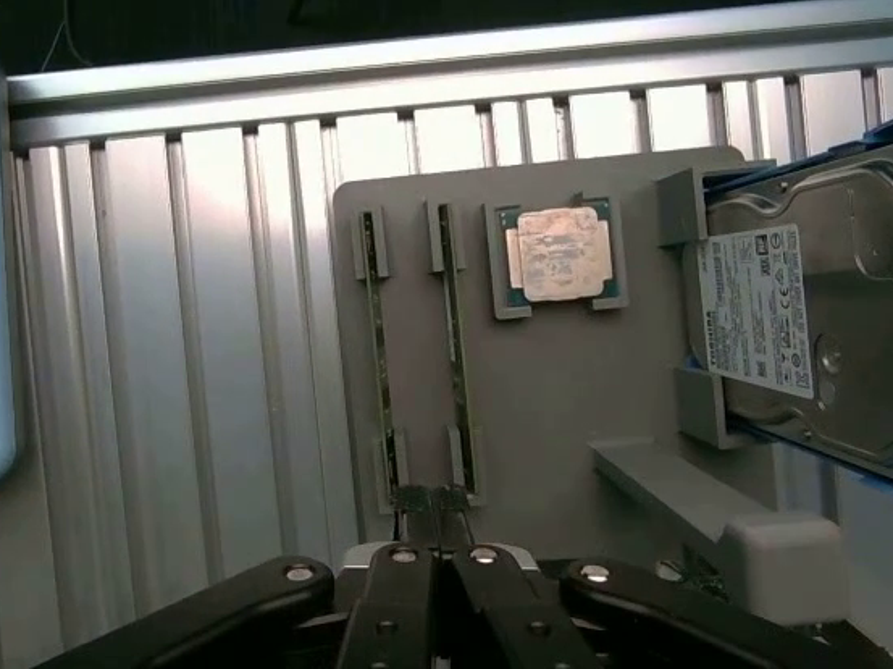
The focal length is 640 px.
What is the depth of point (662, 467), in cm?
27.7
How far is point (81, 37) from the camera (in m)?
1.178
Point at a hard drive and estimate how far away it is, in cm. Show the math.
Location: (796, 314)
Endpoints: (794, 168), (794, 440)
Apparent size = 440 - 168 = 272 px
Actual size ≈ 10.1 cm
Distance from the camera = focal length · actual size / apparent size = 640 · 10.1 / 272 = 23.8 cm
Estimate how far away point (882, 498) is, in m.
0.323
